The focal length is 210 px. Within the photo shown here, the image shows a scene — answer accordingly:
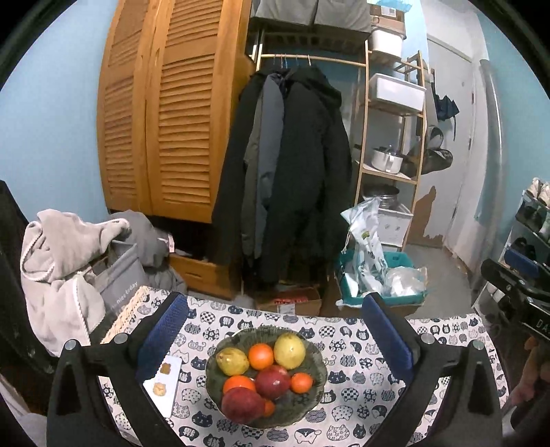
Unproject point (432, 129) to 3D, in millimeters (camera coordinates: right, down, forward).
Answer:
(748, -481, 694)

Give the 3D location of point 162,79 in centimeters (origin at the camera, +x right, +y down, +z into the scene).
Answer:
(-43.5, -59.9, 57.9)

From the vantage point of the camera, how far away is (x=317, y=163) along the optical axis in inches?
24.89

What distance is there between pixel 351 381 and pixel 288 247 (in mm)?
461

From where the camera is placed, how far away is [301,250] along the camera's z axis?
796mm

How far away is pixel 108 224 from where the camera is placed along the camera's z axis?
1.933 feet

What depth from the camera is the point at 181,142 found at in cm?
69.6

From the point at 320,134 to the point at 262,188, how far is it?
26.1 cm

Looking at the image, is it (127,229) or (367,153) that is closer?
(127,229)

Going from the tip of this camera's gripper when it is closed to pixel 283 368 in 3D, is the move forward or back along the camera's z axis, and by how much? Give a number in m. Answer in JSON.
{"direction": "forward", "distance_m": 0.226}

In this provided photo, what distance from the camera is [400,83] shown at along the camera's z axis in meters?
0.562

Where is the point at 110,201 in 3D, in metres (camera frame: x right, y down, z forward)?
(-0.890, -0.166, 0.892)

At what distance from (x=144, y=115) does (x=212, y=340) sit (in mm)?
865

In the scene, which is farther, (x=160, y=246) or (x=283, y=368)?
(x=160, y=246)

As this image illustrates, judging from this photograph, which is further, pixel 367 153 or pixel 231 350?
pixel 367 153

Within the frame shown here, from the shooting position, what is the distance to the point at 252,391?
27.8cm

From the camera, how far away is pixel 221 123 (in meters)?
0.644

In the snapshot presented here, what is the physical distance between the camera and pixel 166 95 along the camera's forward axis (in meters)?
0.611

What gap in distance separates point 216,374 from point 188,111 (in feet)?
2.681

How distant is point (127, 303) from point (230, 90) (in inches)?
29.34

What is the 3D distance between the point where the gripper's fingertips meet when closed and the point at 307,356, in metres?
0.374

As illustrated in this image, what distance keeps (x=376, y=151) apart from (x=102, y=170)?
137.0 cm

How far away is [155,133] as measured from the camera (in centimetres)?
68.9

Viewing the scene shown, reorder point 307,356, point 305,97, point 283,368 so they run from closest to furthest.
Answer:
point 283,368 < point 307,356 < point 305,97

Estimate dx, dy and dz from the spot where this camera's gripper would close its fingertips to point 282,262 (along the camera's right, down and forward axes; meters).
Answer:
(0.029, 0.067, 0.581)

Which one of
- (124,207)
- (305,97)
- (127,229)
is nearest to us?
(305,97)

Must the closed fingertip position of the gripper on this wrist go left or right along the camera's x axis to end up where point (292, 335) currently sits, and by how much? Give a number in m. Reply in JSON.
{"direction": "right", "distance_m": 0.040}
